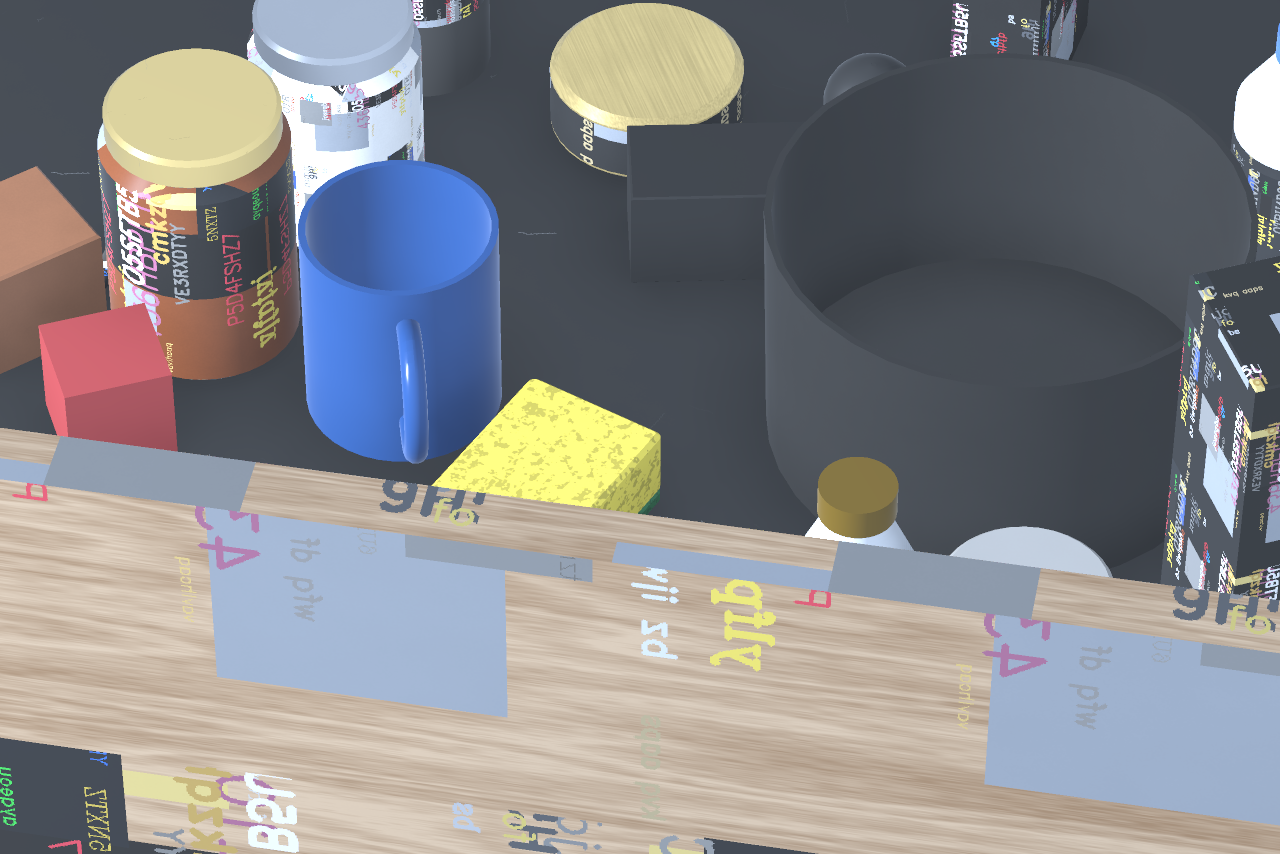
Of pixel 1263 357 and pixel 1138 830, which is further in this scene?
pixel 1263 357

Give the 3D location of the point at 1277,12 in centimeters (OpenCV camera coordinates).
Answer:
(28.7, -18.7, 262.5)

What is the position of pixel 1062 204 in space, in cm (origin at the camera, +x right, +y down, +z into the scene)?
(17.9, -9.4, 247.5)

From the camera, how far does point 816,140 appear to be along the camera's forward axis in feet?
7.89

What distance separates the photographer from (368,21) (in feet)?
8.03

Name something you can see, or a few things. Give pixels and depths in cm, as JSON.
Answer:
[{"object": "pot", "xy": [995, 281], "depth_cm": 249.2}, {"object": "block", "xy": [109, 379], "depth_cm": 238.8}]

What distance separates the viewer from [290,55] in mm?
2433

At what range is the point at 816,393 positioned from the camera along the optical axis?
7.695ft

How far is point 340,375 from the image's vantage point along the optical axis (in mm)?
2395

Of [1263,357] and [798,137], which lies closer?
[1263,357]

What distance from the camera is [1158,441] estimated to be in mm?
2336

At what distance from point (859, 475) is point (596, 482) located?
0.21 m

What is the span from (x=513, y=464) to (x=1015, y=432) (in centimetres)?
20.8

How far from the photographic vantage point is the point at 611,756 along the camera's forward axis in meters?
1.68

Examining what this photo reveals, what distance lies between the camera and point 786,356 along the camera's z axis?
2360 millimetres

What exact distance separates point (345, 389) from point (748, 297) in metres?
0.20

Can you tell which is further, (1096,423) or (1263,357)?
(1096,423)

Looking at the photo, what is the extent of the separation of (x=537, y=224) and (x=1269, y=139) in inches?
12.72
